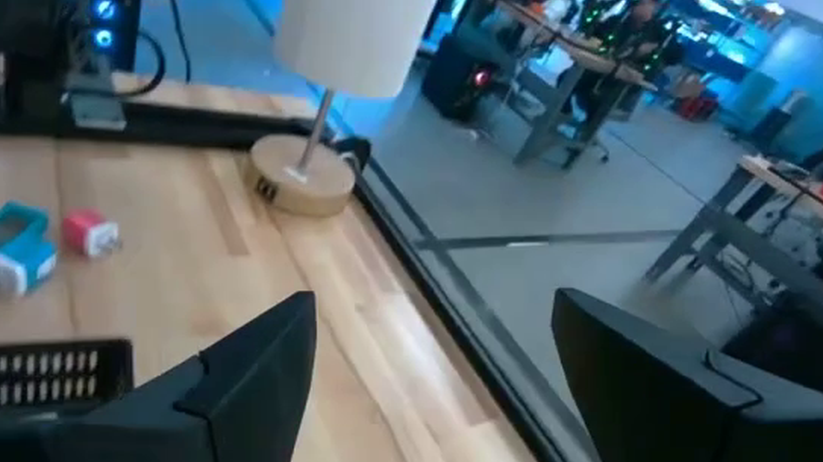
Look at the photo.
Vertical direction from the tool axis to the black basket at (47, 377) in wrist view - down
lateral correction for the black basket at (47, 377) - left
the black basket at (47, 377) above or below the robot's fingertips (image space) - below
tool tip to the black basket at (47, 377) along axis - 173 millimetres
